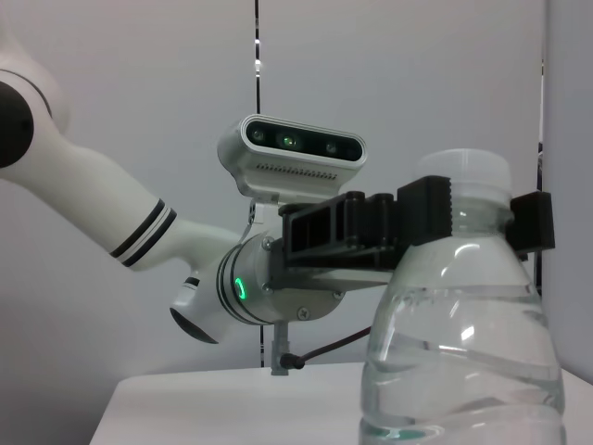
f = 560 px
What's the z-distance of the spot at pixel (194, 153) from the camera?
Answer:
76.7 cm.
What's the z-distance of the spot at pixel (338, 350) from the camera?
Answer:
83.3 cm.
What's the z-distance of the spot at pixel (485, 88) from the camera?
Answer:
80.4 cm.
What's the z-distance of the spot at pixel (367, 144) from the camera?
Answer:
79.5 cm.
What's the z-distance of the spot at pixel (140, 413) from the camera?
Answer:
64.2 cm.
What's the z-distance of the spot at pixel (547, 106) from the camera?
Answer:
81.2 cm.
